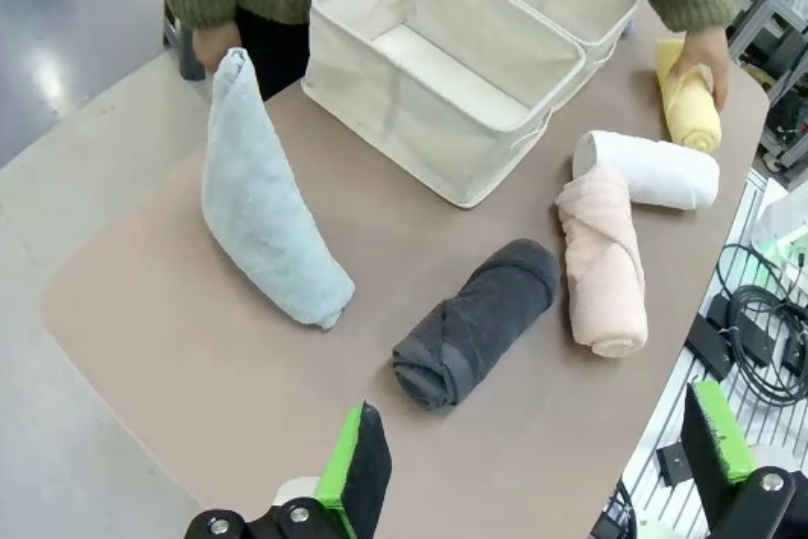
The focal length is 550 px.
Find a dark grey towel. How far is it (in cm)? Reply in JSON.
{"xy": [450, 353], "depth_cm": 47.4}
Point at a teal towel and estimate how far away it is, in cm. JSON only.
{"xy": [254, 208], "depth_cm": 45.1}
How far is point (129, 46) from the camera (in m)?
1.67
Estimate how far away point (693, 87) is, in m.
0.81
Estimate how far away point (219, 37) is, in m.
0.65
